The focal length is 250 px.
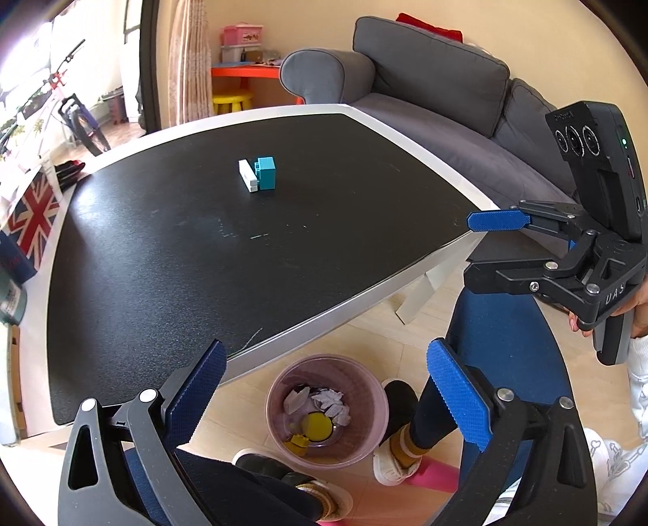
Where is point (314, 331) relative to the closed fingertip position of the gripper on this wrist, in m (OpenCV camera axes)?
(-0.010, 0.015, 0.085)

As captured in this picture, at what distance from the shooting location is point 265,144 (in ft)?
1.237

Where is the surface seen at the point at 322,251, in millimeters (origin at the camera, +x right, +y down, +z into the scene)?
(-4, -23, 248)

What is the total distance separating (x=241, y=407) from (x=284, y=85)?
97.0 centimetres

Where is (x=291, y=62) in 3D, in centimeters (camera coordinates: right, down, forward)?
(-11.3, -67.9, 57.2)

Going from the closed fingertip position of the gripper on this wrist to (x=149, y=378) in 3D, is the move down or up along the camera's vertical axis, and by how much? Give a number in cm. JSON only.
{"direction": "down", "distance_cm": 4.5}

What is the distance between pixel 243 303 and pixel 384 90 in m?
1.242

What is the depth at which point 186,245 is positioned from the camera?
0.225 meters

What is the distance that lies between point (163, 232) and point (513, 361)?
1.347ft

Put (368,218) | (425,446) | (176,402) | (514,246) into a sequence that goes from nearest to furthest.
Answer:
(176,402) < (368,218) < (425,446) < (514,246)

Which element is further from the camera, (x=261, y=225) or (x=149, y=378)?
(x=261, y=225)

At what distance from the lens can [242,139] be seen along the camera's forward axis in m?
0.384

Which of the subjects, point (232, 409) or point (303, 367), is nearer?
point (303, 367)

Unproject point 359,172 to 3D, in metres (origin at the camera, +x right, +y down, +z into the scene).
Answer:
(0.049, -0.158, 0.359)

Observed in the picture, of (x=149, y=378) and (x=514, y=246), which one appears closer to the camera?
(x=149, y=378)

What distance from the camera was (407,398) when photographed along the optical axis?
0.543m

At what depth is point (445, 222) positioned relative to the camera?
32.0cm

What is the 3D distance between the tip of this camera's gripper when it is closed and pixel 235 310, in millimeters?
99

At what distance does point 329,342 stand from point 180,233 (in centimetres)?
51.8

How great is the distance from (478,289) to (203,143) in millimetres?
461

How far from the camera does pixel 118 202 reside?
0.816 ft

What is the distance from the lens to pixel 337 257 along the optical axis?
24.7 centimetres

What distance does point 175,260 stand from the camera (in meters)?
0.212

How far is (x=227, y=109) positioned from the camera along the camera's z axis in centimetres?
119.7

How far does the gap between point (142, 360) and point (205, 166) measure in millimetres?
288

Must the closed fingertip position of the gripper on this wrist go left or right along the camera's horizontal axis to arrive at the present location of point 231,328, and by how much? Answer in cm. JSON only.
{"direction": "left", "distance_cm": 7.6}

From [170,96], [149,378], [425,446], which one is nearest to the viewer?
[149,378]
